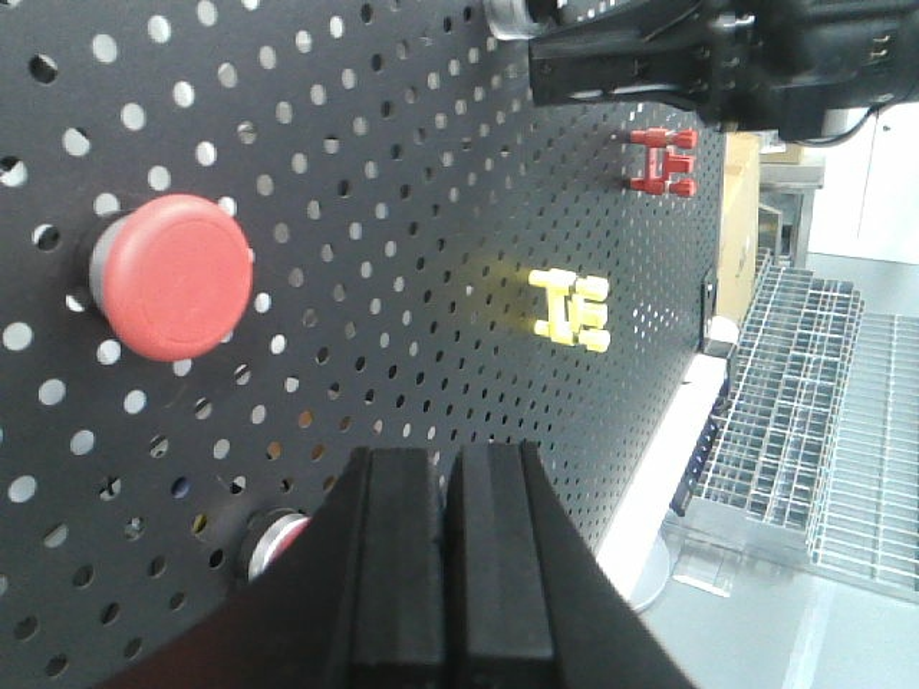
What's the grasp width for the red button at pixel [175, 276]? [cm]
4.2
